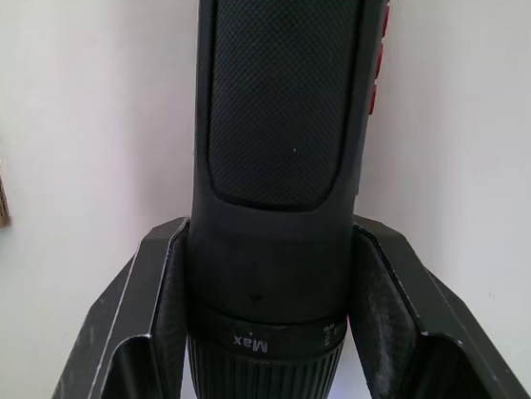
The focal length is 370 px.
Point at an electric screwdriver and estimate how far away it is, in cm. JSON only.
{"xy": [288, 63], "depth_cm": 6.3}
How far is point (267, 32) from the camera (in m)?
0.062
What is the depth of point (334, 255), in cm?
7.4
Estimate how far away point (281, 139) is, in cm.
6.6
